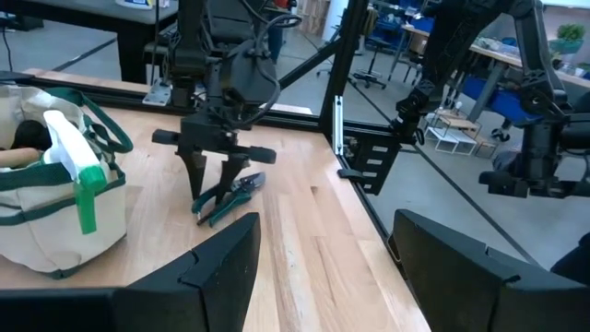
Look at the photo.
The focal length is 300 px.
How far does the arm still need to advance before the fingertips are even with the wooden handle? Roughly is fine.
18 centimeters.
Please report the left/right offset of the wooden handle from the gripper. Roughly is fine.
Left by 28 centimeters.
